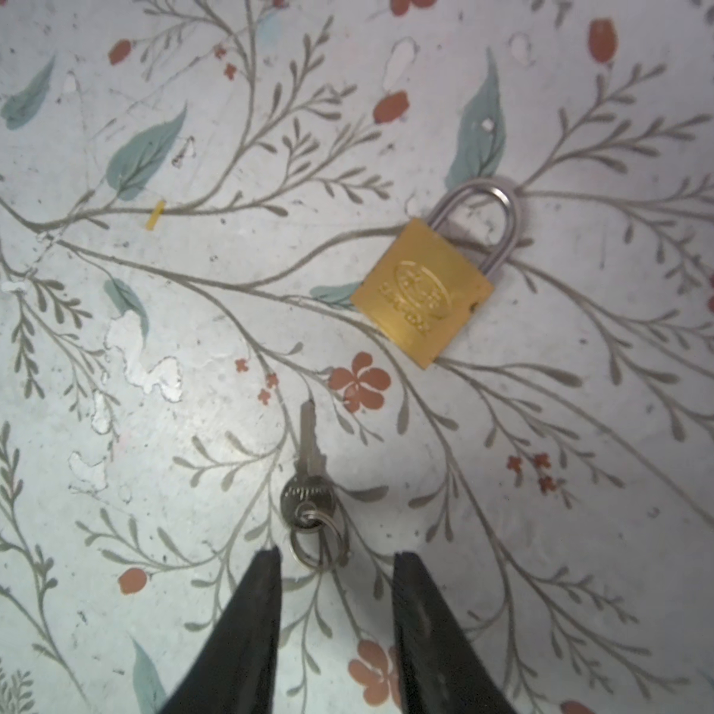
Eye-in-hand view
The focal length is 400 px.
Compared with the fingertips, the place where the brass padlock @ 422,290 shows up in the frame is higher.
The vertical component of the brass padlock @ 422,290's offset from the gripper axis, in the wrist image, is 57 mm up.
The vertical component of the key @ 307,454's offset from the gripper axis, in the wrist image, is 14 mm up.
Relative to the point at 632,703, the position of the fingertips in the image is higher.
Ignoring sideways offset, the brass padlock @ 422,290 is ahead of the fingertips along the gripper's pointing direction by 26 mm.
